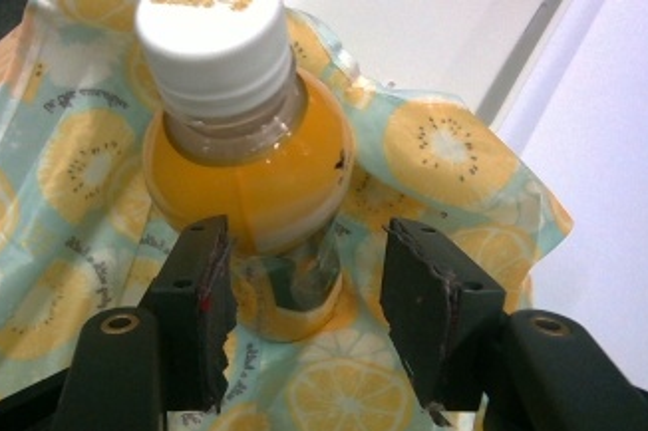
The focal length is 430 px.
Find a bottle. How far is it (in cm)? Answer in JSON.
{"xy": [249, 151], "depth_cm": 10.2}
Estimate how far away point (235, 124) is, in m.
0.09
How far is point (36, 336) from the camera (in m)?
0.19
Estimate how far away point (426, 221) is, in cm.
19.7
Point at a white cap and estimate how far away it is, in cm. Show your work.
Position in the image: (217, 50)
Edge pixels: (148, 59), (291, 59)
Size in pixels = 291 - 148 = 143 px
Physical size ≈ 2.9 cm
Distance = focal length × physical size / size in pixels = 430 × 2.9 / 143 = 8.7 cm
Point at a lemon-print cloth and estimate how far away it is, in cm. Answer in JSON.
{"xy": [40, 247], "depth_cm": 16.8}
